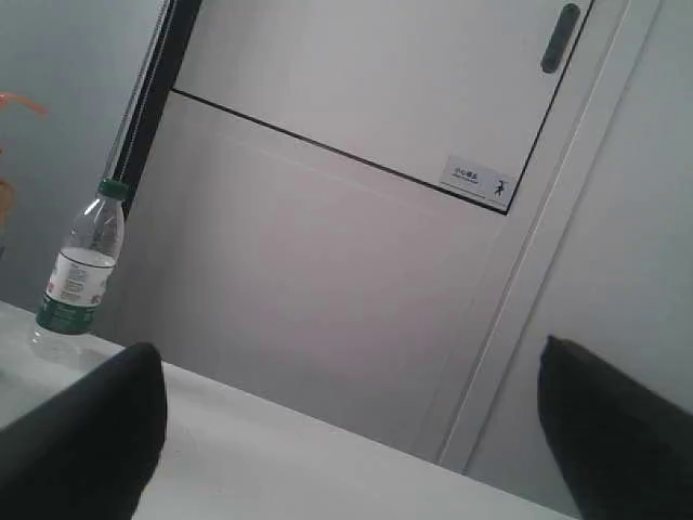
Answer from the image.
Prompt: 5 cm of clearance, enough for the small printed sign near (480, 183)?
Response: nope

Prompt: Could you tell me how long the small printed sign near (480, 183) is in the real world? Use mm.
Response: 133 mm

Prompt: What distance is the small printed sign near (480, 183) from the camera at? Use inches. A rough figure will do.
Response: 39 in

